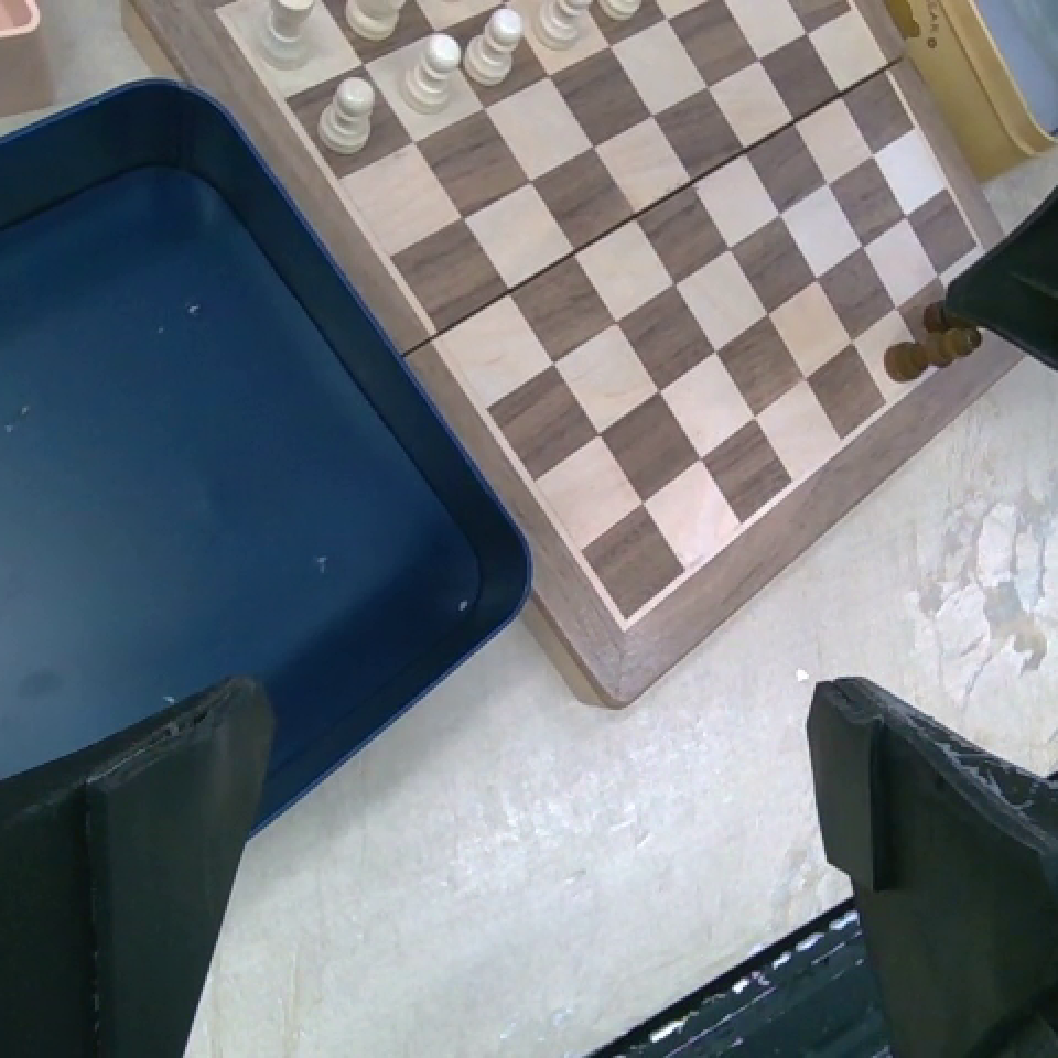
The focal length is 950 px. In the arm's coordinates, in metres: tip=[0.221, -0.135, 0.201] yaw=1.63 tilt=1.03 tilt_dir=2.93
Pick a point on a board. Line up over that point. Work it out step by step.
Board: pixel (646, 243)
Where the gripper would land: (340, 685)
Offset right in the picture ≈ 0.100 m
Offset up in the picture ≈ 0.164 m
Picture right, in the arm's axes = (cos(yaw), sin(yaw)) = (cos(1.63), sin(1.63)) = (-0.059, 0.998)
Picture up, in the arm's axes = (-sin(yaw), cos(yaw)) = (-0.998, -0.059)
Move = offset right · picture right + offset up · picture up = 0.100 · (-0.059, 0.998) + 0.164 · (-0.998, -0.059) = (-0.170, 0.090) m
Goal = tip + move = (0.221, -0.135) + (-0.170, 0.090) = (0.051, -0.045) m
Length of the move = √((-0.170)² + 0.090²) = 0.192 m
Lined up before the move (within 0.02 m)? 0.192 ≥ 0.02, so no
